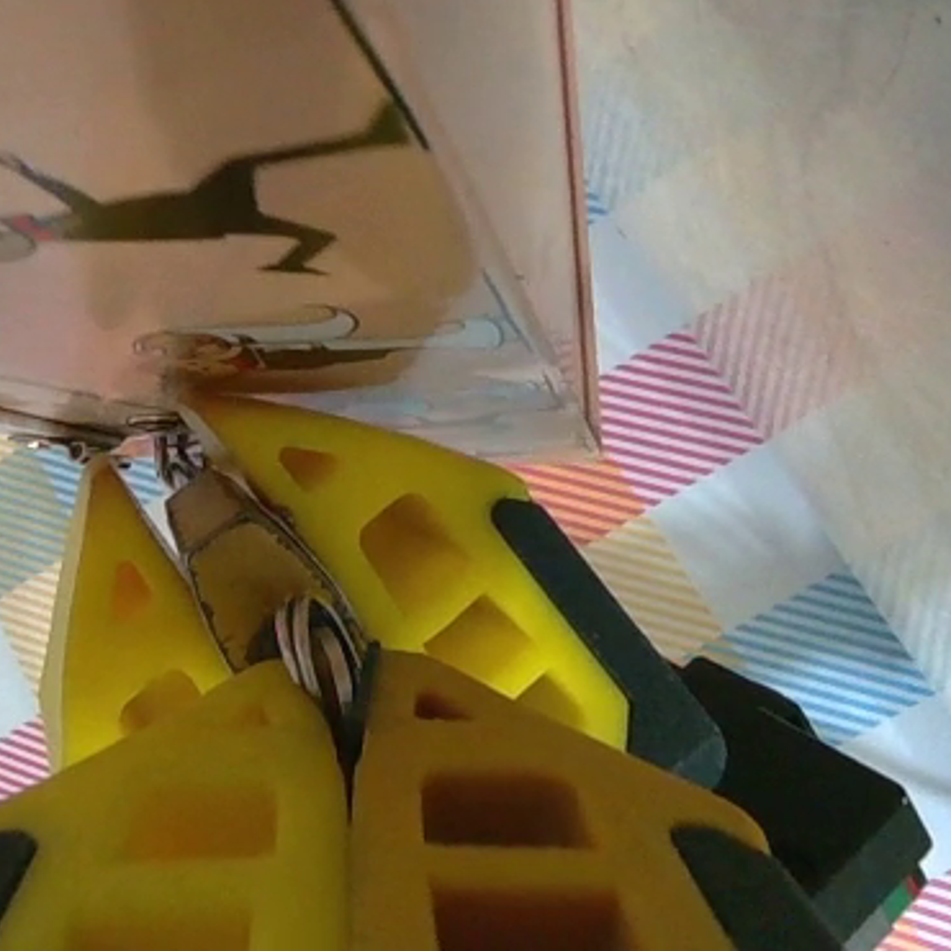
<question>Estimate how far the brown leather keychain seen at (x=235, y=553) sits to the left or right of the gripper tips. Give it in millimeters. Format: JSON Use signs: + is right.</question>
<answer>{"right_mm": -11}</answer>
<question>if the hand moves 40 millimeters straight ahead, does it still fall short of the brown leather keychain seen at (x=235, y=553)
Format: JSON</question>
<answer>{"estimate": false}</answer>
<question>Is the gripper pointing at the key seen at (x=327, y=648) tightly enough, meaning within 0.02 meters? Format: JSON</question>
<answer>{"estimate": true}</answer>
